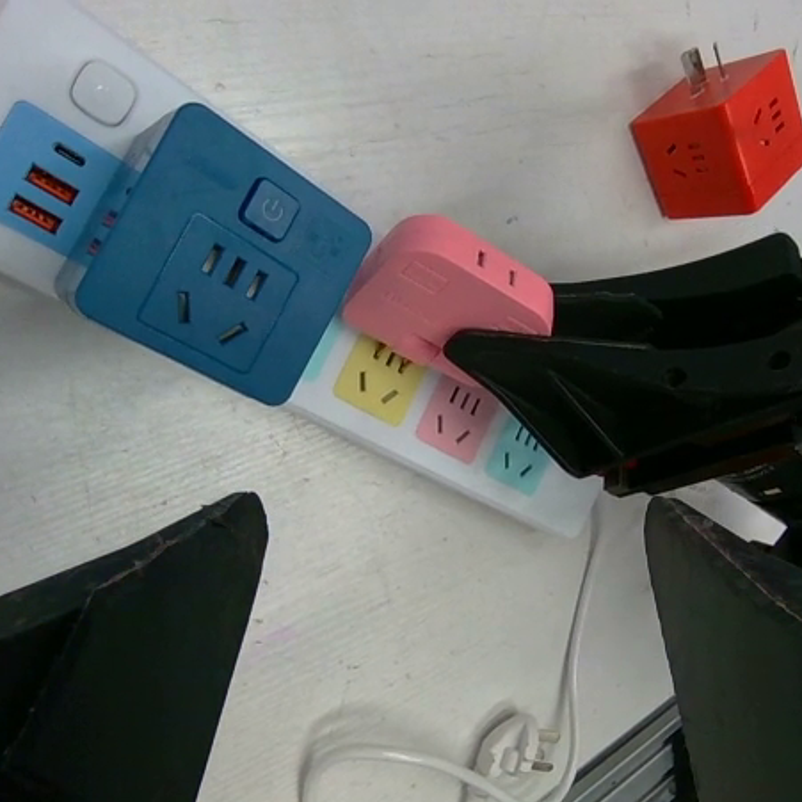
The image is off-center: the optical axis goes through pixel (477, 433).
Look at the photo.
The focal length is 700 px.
Find the pink plug in the camera frame (x right, y down, z forward) and report its coordinates in cm. (-1.4, -4.9, 22.8)
With axes x right, y down, z forward, give the vector in cm that goes from the camera to the white power strip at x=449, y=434. (-1.2, 0.1, 30.3)
